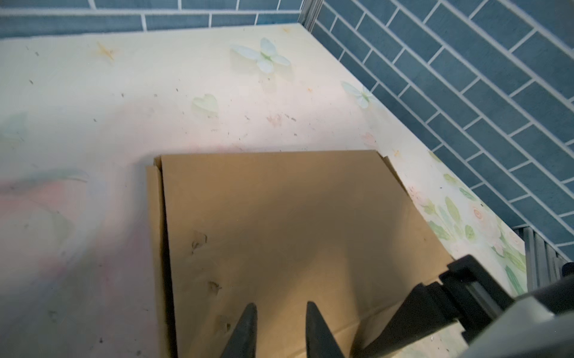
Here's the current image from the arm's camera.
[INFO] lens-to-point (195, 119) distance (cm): 27
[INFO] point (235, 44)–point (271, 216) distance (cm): 36
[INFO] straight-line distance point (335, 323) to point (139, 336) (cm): 15
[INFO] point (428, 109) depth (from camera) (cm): 49
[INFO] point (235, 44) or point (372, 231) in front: point (372, 231)
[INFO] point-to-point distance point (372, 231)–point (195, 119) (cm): 25
